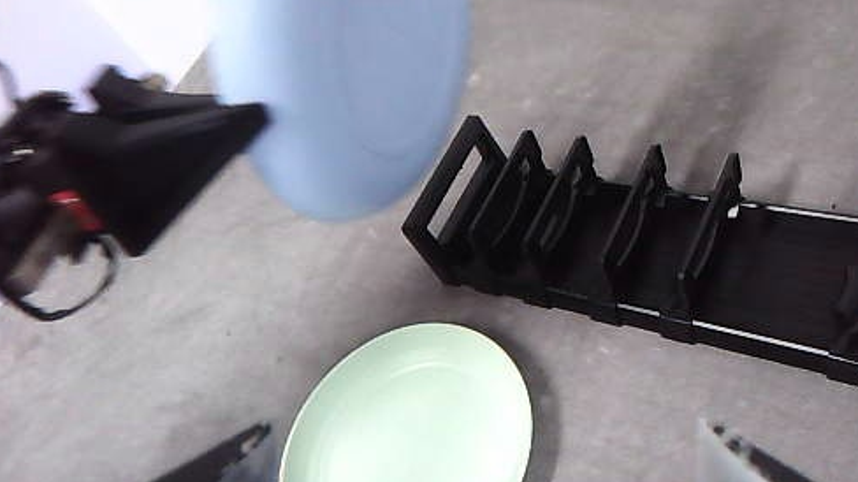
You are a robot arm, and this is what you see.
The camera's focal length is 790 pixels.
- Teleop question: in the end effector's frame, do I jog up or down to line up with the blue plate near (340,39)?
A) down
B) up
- B)
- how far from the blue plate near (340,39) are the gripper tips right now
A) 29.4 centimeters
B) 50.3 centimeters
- A)
